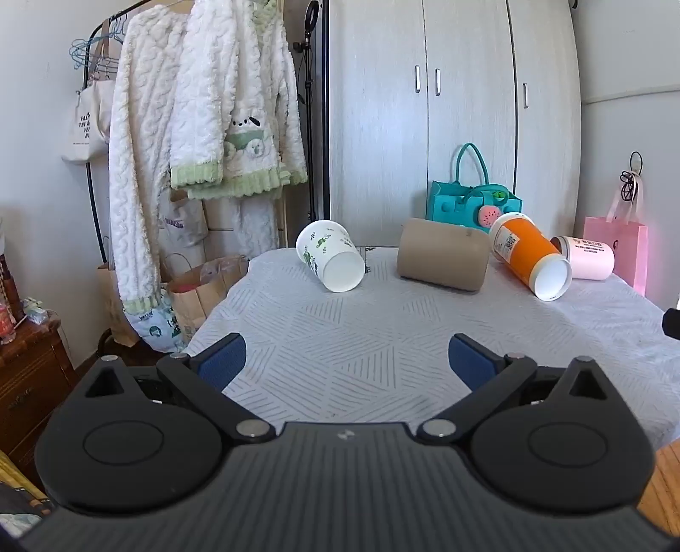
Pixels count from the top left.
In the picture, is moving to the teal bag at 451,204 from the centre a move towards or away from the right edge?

Towards.

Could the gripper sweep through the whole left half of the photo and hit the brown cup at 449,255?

No.

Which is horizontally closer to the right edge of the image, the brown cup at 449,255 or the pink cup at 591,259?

The pink cup.

